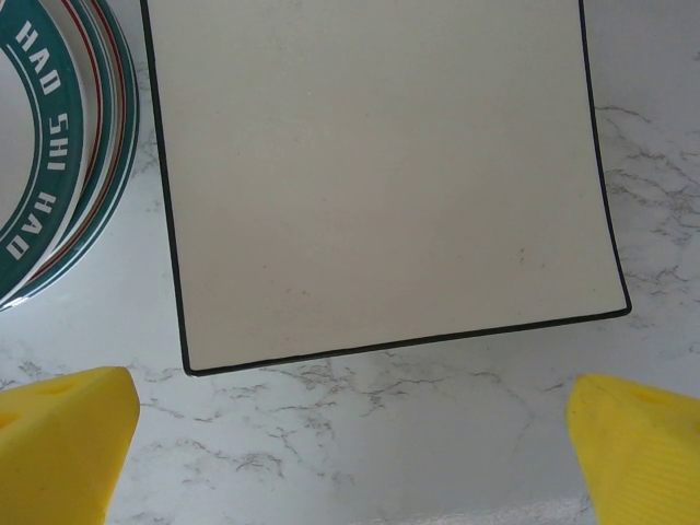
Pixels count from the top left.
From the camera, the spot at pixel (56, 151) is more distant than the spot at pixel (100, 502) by 98 millimeters.
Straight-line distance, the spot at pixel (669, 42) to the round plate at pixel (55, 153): 333 millimeters.
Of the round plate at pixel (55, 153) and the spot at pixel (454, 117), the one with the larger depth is the spot at pixel (454, 117).
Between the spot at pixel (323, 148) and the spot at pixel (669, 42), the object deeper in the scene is the spot at pixel (669, 42).
